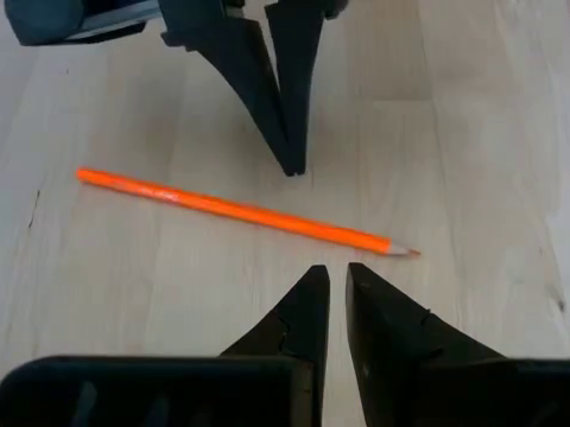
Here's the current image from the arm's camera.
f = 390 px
Q1. Check if the surface at x=25, y=165 is closer to camera than the surface at x=25, y=339. Answer yes or no.
A1. no

Q2. Where along the depth axis is the surface at x=177, y=164, counting from the camera?
A2. ~20.6 centimetres

Q3. Checking: how far is the surface at x=97, y=215 from my camera right now?
A3. ~19.7 centimetres

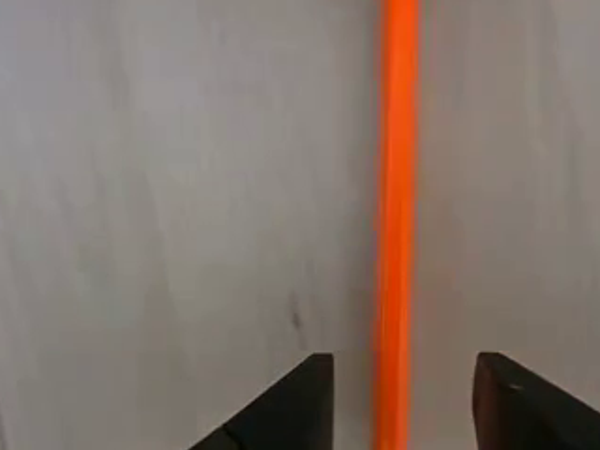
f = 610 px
Q4. Where along the depth axis is the surface at x=15, y=184, counting from the camera?
A4. ~14.6 centimetres

Q5. Checking: how far is the surface at x=299, y=104 from my camera right now?
A5. ~13.7 centimetres

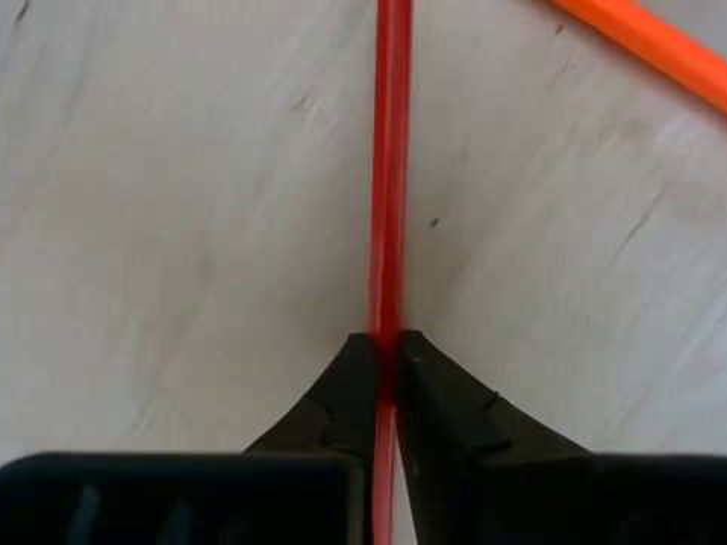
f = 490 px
Q6. Where along the depth axis is the surface at x=479, y=350, counting from the camera?
A6. ~11.5 centimetres

Q7. Checking: how far is the surface at x=714, y=246 from my camera right now?
A7. ~11.5 centimetres

